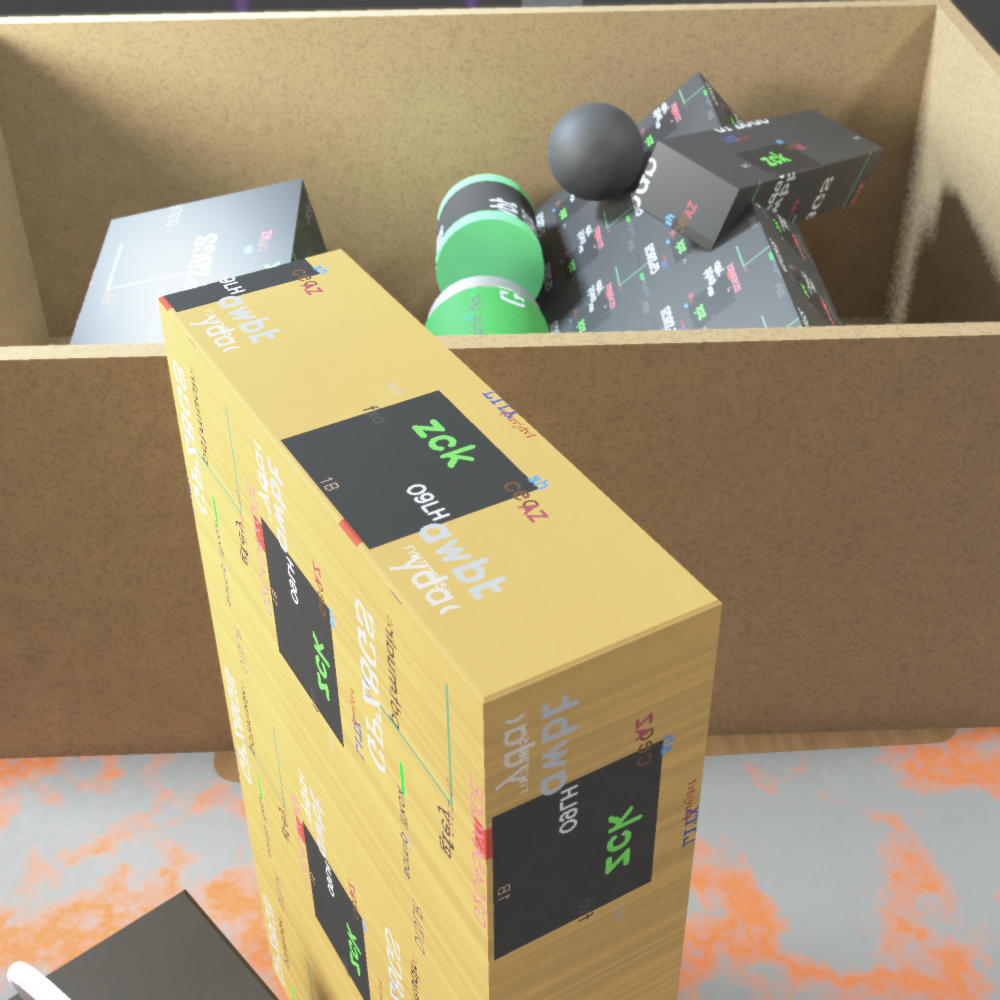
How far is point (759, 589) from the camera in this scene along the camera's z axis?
0.633 m

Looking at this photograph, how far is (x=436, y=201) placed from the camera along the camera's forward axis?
36.90 inches

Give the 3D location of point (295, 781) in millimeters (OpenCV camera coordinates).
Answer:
(-62, 86, 436)

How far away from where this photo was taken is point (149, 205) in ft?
3.056

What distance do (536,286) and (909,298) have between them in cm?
28.6

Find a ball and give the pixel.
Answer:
(595,151)

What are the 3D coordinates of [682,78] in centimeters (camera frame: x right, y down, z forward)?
(11.4, -26.3, 89.3)

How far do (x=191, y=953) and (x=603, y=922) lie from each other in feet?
0.655

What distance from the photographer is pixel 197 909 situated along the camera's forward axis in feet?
1.623

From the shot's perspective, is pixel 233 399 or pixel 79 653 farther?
pixel 79 653

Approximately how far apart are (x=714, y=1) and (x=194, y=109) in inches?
134.39

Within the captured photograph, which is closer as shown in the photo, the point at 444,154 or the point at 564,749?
the point at 564,749

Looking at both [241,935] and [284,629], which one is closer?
[284,629]

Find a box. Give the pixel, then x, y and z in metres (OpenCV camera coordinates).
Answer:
(756, 170), at (0.131, -0.168, 0.728)

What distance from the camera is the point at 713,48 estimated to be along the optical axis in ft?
2.895

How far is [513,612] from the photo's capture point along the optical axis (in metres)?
0.291

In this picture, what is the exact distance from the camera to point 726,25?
0.874 meters

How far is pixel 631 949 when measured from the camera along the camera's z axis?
0.350 meters

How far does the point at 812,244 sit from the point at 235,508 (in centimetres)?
66.2
